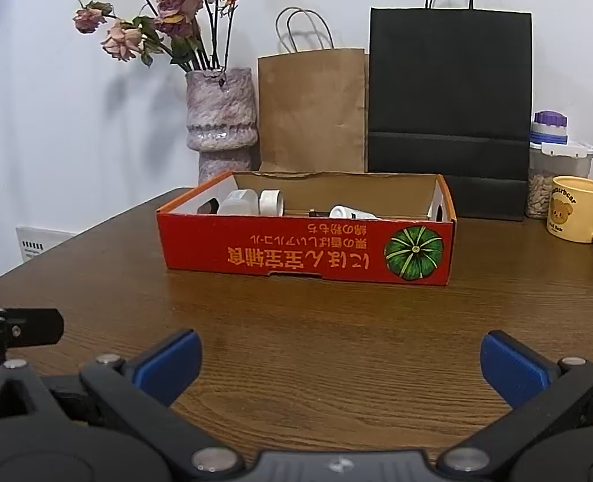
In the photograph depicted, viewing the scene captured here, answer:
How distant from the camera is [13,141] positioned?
1.125 m

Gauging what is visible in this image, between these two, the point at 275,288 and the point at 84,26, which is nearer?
the point at 275,288

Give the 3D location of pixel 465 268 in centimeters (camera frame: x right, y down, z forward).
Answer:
(19.2, 3.2, 46.4)

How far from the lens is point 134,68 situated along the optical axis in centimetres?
89.2

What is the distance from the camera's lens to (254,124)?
2.550 ft

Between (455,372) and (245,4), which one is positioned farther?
(245,4)

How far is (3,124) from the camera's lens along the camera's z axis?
1121mm

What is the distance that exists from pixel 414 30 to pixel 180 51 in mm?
413

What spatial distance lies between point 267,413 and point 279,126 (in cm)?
58.6

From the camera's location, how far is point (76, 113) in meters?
0.998

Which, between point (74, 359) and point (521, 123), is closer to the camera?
point (74, 359)

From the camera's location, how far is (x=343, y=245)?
1.426ft

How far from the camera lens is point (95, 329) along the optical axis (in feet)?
1.236

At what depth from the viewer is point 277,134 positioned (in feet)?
2.517

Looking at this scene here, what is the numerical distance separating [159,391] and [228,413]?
0.609 ft

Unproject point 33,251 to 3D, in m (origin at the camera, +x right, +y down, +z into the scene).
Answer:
(-0.884, 0.040, 1.246)

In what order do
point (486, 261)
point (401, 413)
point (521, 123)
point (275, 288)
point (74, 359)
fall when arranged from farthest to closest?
point (521, 123), point (486, 261), point (275, 288), point (74, 359), point (401, 413)

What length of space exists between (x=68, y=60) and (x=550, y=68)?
112.0 cm

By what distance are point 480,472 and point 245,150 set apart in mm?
772

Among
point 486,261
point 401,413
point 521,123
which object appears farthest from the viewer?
point 521,123

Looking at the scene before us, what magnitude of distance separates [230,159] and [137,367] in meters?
0.701

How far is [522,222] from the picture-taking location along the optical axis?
1.971 ft

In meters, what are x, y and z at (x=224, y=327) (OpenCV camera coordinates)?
(-0.065, 0.077, 0.377)
